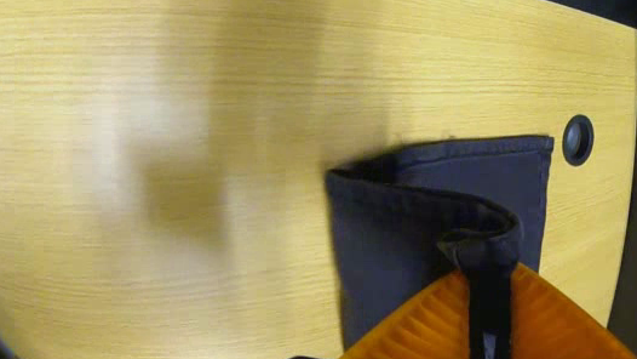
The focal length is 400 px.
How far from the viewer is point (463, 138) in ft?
0.943

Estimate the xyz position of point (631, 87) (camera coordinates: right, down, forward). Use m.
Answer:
(0.400, -0.129, 0.368)

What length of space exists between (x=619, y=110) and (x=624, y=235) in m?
0.236

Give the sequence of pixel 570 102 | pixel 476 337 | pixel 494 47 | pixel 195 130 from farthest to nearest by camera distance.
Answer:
1. pixel 570 102
2. pixel 494 47
3. pixel 195 130
4. pixel 476 337

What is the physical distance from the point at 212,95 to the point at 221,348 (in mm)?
201

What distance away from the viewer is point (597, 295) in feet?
1.529

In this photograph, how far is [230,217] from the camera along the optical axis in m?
0.247

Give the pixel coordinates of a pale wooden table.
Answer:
(124, 129)

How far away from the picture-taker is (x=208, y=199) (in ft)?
0.785

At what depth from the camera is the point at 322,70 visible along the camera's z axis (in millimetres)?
238

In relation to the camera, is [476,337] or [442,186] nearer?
[476,337]

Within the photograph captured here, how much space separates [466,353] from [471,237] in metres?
0.060

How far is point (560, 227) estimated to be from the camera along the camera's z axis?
374 millimetres

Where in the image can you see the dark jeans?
(438, 201)

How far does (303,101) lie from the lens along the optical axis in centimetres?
24.0

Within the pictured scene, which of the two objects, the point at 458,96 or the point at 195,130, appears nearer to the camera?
the point at 195,130

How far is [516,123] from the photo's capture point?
30.6cm

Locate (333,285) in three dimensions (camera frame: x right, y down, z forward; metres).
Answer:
(0.005, 0.090, 0.288)

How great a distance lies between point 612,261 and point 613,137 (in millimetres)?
238
